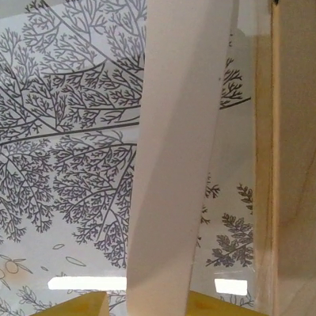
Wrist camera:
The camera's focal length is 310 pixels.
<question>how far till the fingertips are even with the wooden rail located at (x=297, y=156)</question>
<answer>I'd say 1.4 centimeters.</answer>
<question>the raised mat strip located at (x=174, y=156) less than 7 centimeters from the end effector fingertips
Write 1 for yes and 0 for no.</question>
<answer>1</answer>
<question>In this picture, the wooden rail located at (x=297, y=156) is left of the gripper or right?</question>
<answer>Pretty sure it's right.</answer>
